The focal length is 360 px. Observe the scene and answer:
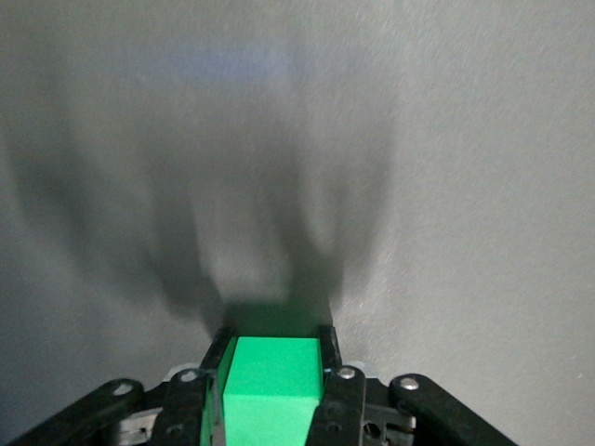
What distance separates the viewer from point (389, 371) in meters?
0.17

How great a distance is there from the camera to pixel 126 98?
12.3cm

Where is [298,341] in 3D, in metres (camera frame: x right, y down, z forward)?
(-0.001, 0.048, 0.151)

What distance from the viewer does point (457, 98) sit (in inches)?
4.92

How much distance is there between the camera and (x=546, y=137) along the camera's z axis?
5.11 inches

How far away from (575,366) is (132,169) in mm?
210

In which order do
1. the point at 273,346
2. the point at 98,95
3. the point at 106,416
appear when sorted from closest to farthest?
1. the point at 106,416
2. the point at 98,95
3. the point at 273,346

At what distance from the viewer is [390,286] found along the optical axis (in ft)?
0.49

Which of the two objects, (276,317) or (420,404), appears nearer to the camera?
(420,404)

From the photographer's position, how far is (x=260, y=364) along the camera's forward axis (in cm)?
13.8

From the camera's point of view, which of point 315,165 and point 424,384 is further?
point 315,165

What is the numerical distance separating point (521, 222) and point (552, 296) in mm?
40

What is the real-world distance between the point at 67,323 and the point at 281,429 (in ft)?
0.33

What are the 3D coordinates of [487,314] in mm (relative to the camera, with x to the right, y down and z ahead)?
(81, 38, 155)

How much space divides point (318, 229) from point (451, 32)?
0.08 meters

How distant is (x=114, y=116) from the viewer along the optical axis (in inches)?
4.92

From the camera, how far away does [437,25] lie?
117 millimetres

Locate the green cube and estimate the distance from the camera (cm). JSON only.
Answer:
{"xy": [275, 386], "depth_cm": 12.8}
